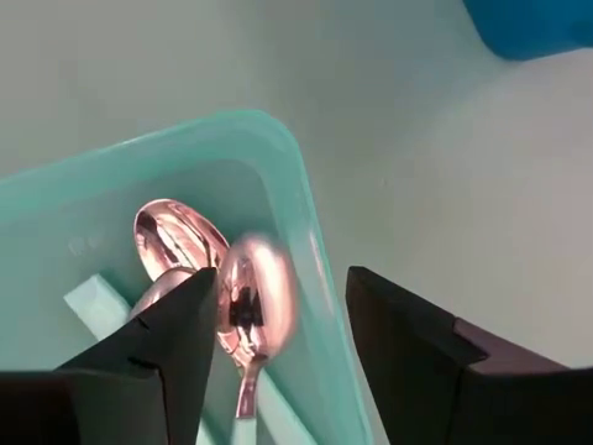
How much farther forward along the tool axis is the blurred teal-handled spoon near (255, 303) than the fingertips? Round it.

Roughly 2 in.

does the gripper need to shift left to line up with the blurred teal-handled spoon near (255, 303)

Yes.

